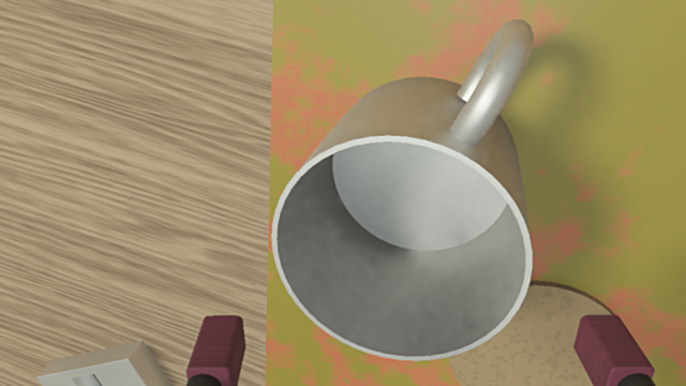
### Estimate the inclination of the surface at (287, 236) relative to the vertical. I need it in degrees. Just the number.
0

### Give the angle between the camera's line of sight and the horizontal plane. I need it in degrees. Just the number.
61

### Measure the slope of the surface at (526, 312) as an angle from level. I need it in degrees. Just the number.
0

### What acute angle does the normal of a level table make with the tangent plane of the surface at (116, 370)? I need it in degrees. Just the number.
90

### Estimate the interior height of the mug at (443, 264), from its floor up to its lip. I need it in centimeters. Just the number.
7.0

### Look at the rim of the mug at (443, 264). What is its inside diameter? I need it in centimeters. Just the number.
8.1

